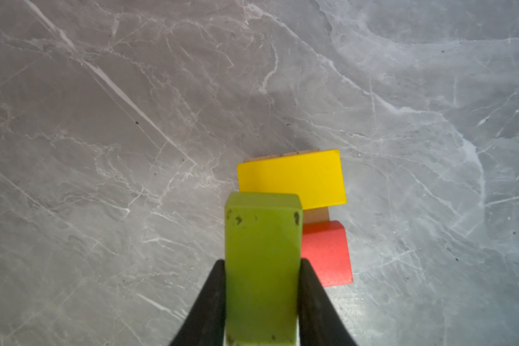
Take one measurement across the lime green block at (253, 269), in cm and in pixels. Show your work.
Physical size ≈ 2.8 cm
Opposite edges: (225, 269), (299, 269)
Apparent size = 299 − 225 = 74 px
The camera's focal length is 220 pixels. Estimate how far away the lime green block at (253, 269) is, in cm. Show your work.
Depth = focal length × physical size / apparent size = 220 × 2.8 / 74 = 8.3 cm
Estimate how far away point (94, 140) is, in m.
0.194
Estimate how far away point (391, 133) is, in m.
0.184
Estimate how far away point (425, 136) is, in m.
0.183
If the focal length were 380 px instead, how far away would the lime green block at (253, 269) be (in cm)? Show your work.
Depth = focal length × physical size / apparent size = 380 × 2.8 / 74 = 14.4 cm
